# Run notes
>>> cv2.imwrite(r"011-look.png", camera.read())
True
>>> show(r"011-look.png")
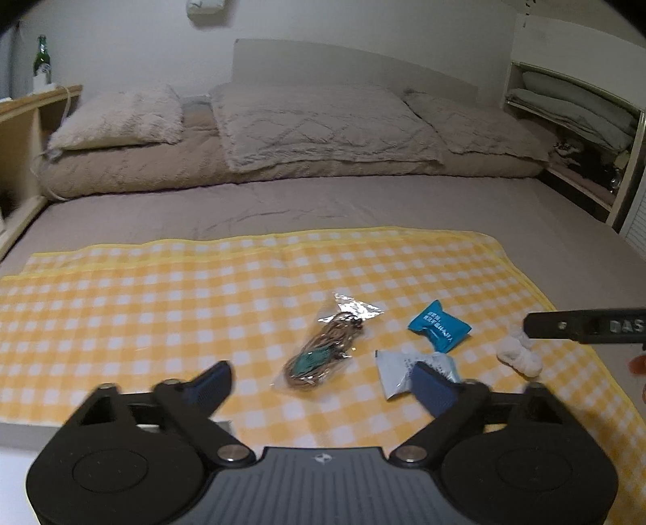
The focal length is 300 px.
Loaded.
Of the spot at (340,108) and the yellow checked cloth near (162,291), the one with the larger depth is the spot at (340,108).
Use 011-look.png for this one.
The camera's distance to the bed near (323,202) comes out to 64 centimetres.
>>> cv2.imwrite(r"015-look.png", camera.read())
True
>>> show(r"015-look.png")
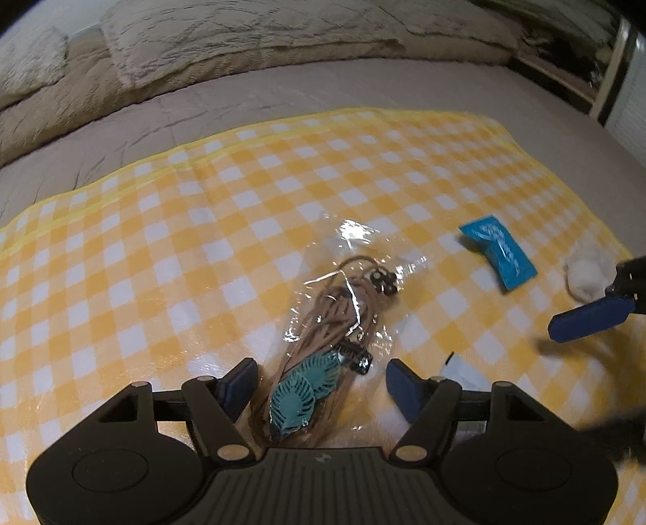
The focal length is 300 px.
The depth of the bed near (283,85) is 40 centimetres.
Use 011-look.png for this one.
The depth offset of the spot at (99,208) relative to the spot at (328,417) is 24 centimetres.
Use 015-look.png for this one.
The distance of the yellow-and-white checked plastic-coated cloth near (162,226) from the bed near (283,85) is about 35 centimetres.
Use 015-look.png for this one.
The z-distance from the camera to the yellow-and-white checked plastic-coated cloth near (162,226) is 21 centimetres.
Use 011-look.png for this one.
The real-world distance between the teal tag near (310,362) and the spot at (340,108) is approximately 81 centimetres.
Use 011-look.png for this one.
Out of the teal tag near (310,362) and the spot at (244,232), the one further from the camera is the spot at (244,232).
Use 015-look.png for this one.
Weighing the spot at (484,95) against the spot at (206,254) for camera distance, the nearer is the spot at (206,254).
